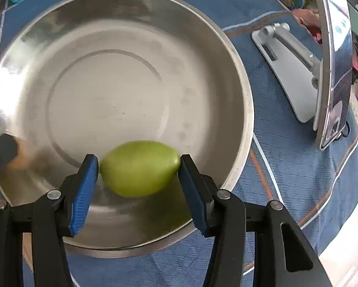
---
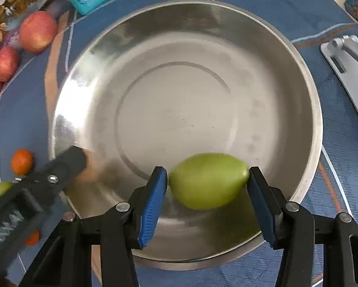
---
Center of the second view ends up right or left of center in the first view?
Left.

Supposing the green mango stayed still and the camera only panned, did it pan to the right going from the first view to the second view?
No.

